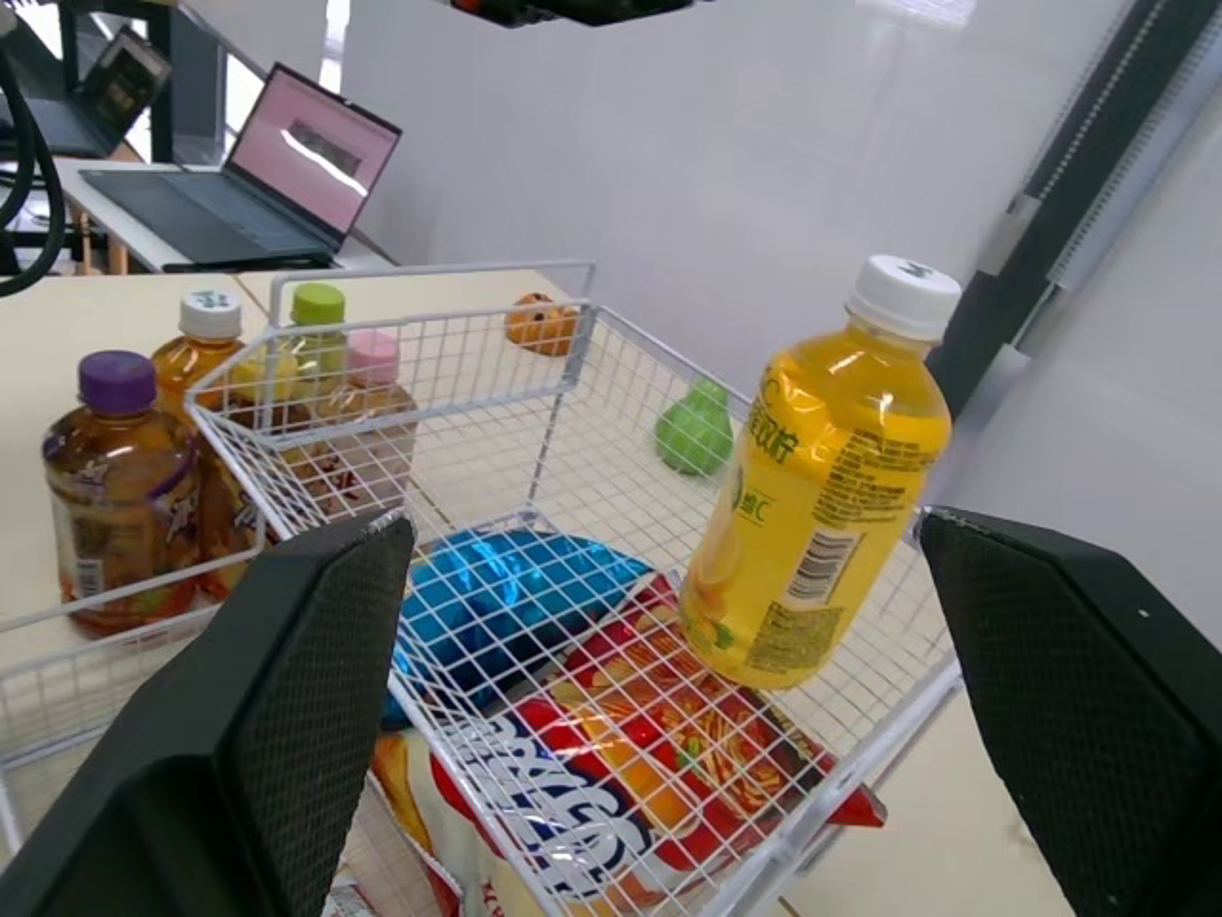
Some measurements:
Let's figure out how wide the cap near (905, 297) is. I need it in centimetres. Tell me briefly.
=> I'd say 2.7 cm.
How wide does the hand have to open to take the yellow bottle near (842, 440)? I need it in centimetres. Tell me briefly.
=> The yellow bottle near (842, 440): about 5.8 cm.
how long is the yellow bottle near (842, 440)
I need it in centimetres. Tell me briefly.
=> Best guess, 15.6 cm.
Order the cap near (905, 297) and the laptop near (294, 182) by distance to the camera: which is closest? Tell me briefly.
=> The nearer one is the cap.
